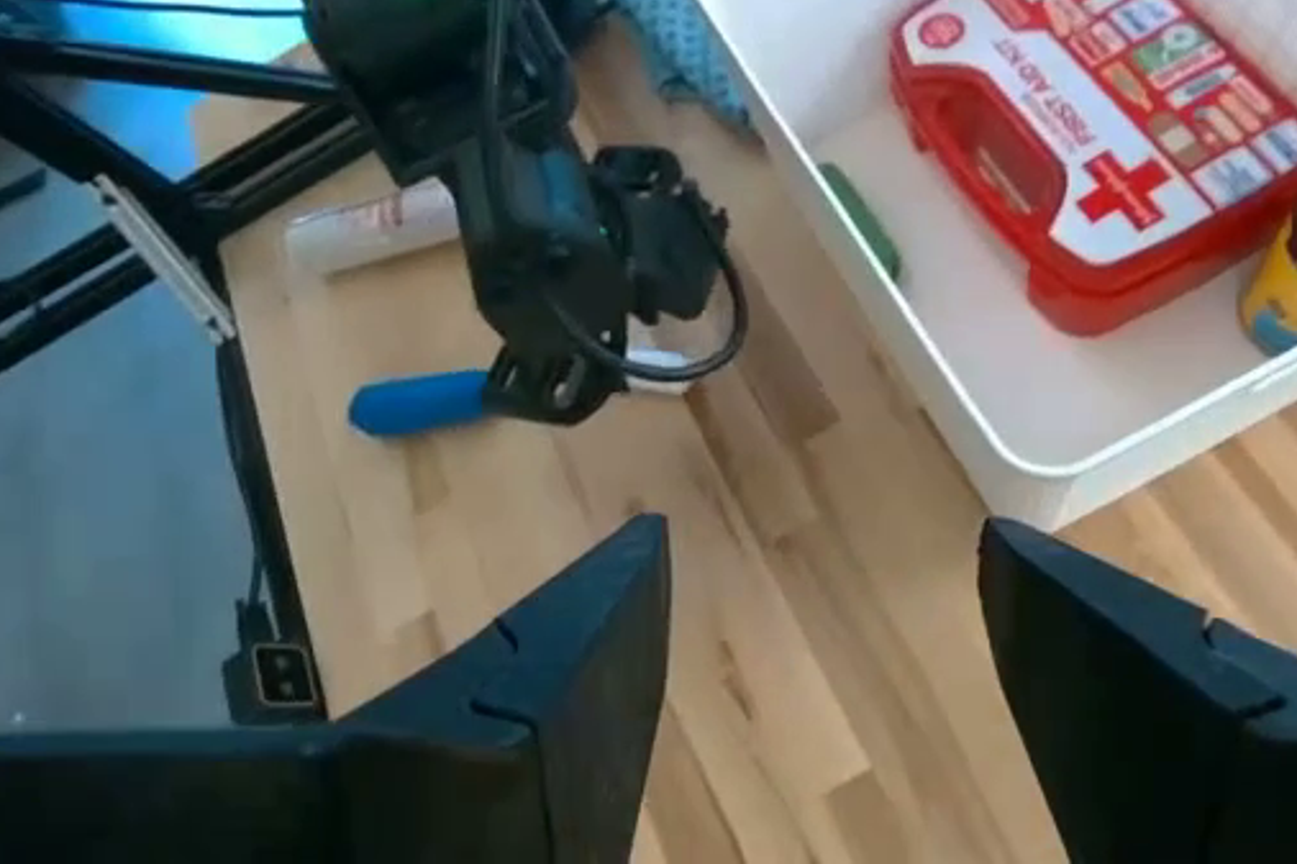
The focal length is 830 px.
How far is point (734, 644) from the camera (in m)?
0.513
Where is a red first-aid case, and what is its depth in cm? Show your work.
Pixel: (1121, 142)
Edges: (979, 206), (1215, 34)
Apparent span = √((1215 - 979)² + (206 - 34)²) = 292 px
Physical span ≈ 16.5 cm
Depth = focal length × physical span / apparent span = 830 × 16.5 / 292 = 46.9 cm
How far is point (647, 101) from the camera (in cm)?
69.0
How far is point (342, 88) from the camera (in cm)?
31.3
